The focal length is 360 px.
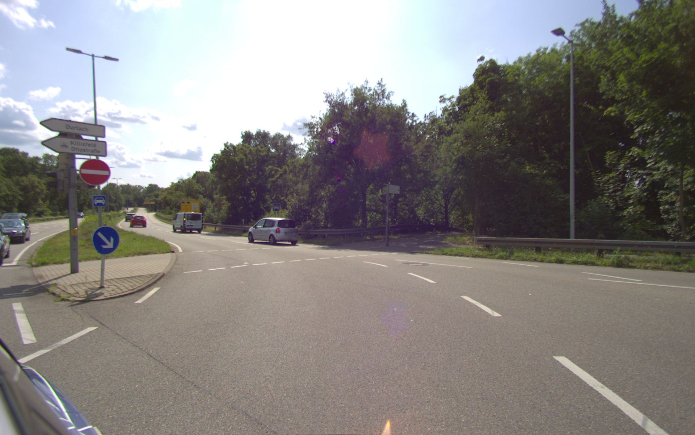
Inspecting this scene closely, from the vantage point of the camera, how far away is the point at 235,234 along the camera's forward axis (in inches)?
1282

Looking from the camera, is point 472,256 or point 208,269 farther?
point 472,256

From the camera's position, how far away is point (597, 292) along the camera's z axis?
6.96 m

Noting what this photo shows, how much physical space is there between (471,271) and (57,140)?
1193 centimetres

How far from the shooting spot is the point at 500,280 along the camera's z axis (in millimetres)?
8528

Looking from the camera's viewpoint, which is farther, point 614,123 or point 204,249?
point 614,123

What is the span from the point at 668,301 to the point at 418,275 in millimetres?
4757

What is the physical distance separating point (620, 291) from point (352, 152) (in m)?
17.6

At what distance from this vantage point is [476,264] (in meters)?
12.0

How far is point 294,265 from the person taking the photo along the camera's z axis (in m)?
11.3

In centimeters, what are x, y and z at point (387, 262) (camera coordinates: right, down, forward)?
(153, 152, 1209)

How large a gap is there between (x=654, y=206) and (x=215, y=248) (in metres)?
29.4

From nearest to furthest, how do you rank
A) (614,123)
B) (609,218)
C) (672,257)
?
(672,257), (609,218), (614,123)

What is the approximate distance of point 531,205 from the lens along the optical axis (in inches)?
678

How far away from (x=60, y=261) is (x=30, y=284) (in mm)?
4307

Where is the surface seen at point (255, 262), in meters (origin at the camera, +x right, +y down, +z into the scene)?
(-2.89, 1.51, 12.04)

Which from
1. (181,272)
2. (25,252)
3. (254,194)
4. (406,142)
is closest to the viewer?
(181,272)

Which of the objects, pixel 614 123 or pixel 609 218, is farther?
pixel 614 123

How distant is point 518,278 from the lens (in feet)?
29.2

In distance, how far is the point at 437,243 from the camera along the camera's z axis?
69.4 ft

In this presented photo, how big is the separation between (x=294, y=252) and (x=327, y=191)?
1133 centimetres

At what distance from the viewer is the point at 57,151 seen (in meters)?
9.85

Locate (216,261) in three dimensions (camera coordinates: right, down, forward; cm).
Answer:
(-435, 151, 1248)
